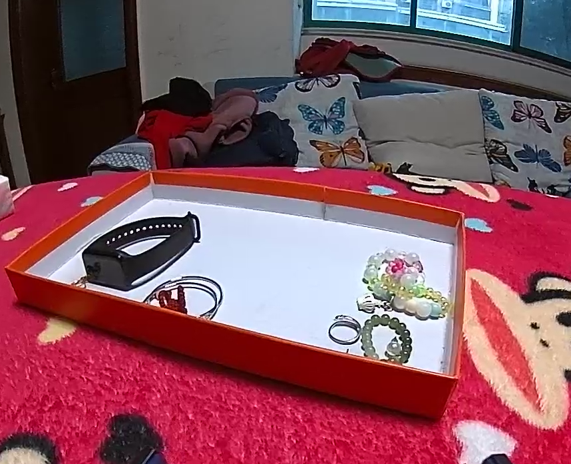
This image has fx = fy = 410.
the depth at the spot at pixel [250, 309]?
244 millimetres
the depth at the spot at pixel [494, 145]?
1661 millimetres
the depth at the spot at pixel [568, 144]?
1606 millimetres
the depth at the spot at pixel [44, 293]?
240 millimetres
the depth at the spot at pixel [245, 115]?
1629 millimetres
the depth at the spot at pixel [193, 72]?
1997 millimetres
